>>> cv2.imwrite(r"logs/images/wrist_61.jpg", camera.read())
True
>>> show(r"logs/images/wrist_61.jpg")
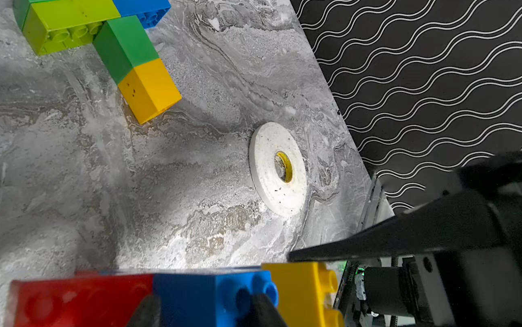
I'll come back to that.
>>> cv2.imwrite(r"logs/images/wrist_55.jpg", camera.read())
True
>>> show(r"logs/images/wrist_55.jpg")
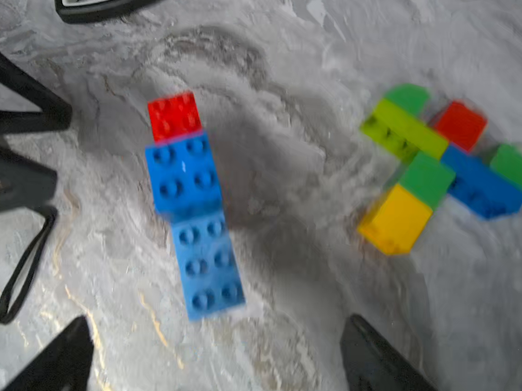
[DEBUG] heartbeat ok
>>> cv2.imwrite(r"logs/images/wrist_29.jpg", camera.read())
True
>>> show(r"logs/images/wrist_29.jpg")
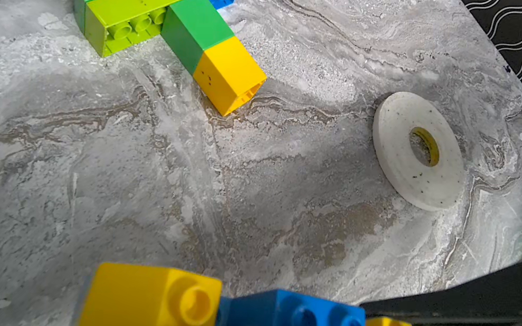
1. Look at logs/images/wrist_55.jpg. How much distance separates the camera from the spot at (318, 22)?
Roughly 33.4 cm
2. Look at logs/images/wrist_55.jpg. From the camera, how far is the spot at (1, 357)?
Roughly 23.2 cm
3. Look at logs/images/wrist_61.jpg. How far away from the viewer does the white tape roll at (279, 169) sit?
Roughly 38.9 cm
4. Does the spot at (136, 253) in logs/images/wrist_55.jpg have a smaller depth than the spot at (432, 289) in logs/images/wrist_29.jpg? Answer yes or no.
Yes
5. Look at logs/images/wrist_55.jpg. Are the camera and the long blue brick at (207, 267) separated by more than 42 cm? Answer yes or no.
No
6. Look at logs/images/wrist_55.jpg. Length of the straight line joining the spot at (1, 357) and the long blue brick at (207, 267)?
Roughly 20.4 cm
